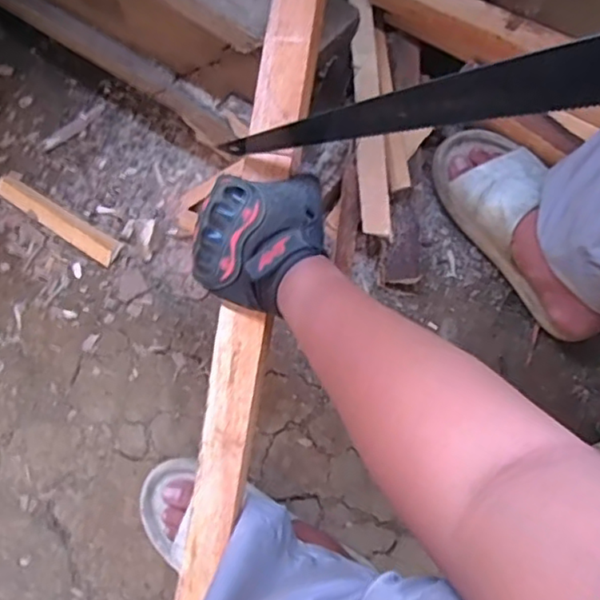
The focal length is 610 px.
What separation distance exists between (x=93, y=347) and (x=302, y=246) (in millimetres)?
409

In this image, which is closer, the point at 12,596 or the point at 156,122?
the point at 12,596

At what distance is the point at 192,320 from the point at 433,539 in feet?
1.75

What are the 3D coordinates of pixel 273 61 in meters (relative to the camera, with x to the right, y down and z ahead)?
(-0.023, -0.208, 0.540)

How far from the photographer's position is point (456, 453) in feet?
0.97

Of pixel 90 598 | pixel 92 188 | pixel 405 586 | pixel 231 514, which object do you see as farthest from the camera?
pixel 92 188

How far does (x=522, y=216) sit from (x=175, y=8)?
16.87 inches

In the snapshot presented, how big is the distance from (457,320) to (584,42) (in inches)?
18.93

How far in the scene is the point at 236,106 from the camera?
69.7cm

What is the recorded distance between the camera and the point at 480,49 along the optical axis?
753 millimetres

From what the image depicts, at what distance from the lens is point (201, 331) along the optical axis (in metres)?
0.77

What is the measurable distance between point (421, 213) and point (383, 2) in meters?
0.27

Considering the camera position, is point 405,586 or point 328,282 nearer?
point 405,586

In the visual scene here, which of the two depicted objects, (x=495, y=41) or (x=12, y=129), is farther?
(x=12, y=129)

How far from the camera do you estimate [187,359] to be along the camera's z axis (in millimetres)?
757

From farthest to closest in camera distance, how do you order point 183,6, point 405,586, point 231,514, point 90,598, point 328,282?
point 90,598
point 183,6
point 231,514
point 328,282
point 405,586

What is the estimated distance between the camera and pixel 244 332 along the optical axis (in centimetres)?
52.5

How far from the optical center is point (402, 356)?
35.1 cm

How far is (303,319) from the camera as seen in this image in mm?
422

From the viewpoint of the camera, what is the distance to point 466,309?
30.19 inches

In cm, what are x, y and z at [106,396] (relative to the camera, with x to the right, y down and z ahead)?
(-23.9, 12.0, 75.1)

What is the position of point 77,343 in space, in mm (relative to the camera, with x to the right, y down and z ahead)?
(-280, 55, 767)

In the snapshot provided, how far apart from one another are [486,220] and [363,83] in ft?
0.74
